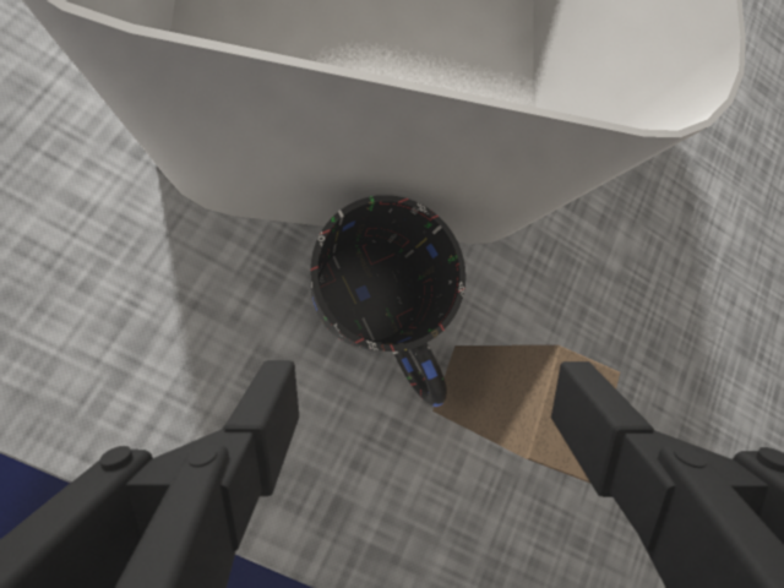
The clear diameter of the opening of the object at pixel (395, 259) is 7.3 cm.
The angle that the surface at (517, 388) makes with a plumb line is 0 degrees.
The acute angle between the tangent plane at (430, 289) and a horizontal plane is 88 degrees.
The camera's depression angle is 75 degrees.
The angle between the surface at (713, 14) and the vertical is 0 degrees.
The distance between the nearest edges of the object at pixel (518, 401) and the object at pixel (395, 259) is 1.4 cm.
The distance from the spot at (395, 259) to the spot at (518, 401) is 13.3 cm.
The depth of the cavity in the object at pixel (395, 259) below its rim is 7.6 cm.
